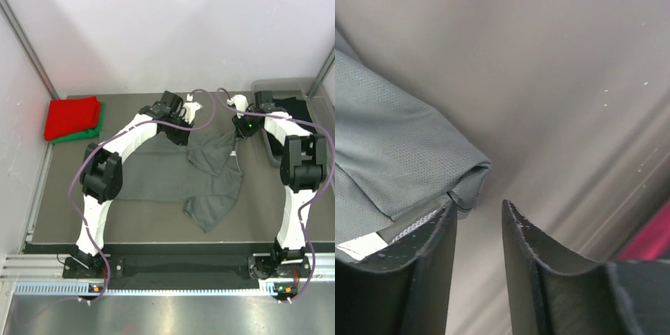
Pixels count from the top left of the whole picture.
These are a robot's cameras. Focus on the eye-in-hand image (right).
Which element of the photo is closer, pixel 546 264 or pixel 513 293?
pixel 546 264

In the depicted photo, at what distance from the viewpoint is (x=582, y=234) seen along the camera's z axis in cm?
19.1

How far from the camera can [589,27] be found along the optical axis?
165mm

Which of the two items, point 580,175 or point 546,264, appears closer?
point 546,264

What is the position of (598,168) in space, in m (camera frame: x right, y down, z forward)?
(0.063, 0.001, 0.183)

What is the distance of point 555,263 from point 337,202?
143 mm

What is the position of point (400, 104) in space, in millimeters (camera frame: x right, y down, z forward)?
(-59, -37, 155)

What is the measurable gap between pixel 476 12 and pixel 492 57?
0.026 meters

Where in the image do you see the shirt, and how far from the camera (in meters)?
(347, 139), 0.153 meters

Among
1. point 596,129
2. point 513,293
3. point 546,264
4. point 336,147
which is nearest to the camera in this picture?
point 546,264

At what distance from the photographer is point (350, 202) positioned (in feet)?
0.524

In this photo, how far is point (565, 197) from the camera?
184 millimetres

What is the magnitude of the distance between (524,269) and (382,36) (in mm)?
148

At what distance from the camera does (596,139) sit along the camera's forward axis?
0.179 metres

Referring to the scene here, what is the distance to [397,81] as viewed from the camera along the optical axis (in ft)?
0.511

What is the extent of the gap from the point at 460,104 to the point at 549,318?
13.1 cm

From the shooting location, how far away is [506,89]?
6.49 inches

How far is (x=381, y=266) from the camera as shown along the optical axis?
0.209 ft
